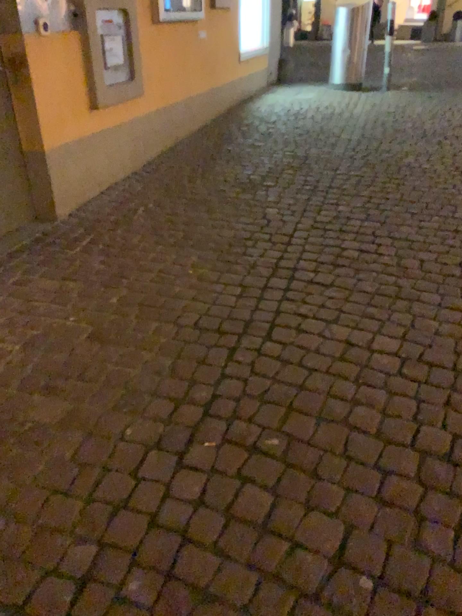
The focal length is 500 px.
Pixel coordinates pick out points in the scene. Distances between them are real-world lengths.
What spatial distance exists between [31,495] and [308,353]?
1.08m

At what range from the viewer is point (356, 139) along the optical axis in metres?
4.84

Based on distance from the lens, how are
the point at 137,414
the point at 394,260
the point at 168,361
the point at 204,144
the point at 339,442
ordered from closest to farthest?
the point at 339,442, the point at 137,414, the point at 168,361, the point at 394,260, the point at 204,144

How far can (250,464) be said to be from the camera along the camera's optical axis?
152 centimetres

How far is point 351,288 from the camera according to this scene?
7.87 feet

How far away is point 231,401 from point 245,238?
4.55 feet

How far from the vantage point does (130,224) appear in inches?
123

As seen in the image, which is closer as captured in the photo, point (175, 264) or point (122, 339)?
point (122, 339)

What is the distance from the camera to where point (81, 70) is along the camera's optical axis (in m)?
3.19

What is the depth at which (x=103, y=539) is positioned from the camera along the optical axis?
132 centimetres

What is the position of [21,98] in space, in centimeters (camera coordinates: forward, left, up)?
(286, 118, 115)

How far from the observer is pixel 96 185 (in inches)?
142

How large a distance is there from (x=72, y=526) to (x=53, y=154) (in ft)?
7.66

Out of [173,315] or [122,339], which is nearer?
[122,339]

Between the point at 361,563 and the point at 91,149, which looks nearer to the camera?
the point at 361,563

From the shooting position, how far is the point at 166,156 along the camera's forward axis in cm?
439

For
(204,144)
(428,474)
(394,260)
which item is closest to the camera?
(428,474)

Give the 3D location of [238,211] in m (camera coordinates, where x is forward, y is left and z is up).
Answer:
(3.31, -0.05, 0.59)

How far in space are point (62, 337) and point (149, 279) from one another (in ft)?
1.90

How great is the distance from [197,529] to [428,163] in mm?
3628

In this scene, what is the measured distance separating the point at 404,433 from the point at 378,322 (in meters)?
0.65

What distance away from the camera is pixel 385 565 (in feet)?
4.01

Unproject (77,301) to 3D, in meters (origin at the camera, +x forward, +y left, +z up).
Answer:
(2.33, 0.71, 0.00)
